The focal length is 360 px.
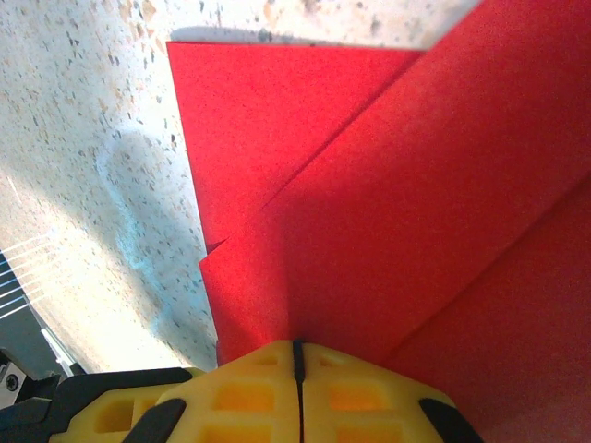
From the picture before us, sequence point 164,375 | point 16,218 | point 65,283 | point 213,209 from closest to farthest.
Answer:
point 213,209 → point 164,375 → point 65,283 → point 16,218

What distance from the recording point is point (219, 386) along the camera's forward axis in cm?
6.7

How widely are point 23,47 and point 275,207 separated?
0.127 metres

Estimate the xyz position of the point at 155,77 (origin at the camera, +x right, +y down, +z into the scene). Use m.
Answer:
(-0.033, -0.035, 0.084)

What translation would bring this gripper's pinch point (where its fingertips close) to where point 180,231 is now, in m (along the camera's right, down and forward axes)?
(-0.037, -0.033, 0.017)

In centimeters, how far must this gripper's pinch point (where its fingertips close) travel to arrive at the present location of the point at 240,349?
3.0

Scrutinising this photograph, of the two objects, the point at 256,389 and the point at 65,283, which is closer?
the point at 256,389

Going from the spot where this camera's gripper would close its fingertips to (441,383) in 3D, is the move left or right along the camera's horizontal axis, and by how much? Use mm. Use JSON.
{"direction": "right", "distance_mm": 25}

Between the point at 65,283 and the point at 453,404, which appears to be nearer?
the point at 453,404

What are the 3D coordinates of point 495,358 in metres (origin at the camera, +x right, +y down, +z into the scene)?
(0.031, 0.021, 0.056)

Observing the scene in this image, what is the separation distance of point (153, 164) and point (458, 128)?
8.5cm

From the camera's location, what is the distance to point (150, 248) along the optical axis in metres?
0.133

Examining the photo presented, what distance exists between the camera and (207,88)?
2.86 inches

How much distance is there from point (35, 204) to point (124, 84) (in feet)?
0.628

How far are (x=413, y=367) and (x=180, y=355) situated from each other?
128 millimetres

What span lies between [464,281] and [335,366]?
34 mm

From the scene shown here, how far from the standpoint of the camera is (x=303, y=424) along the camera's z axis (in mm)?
56

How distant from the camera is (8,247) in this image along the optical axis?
0.467 m

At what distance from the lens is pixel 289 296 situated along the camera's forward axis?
0.085 meters

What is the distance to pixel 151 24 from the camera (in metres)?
0.077

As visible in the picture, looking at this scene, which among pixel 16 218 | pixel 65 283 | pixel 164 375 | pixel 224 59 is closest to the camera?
pixel 224 59

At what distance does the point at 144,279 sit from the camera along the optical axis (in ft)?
0.500

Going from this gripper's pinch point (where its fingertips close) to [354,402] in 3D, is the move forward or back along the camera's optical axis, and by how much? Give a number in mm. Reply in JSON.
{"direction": "back", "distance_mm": 22}

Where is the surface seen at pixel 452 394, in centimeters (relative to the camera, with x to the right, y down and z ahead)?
(2.8, 3.1, 6.5)

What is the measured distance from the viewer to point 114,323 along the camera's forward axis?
231mm

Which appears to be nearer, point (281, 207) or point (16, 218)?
point (281, 207)
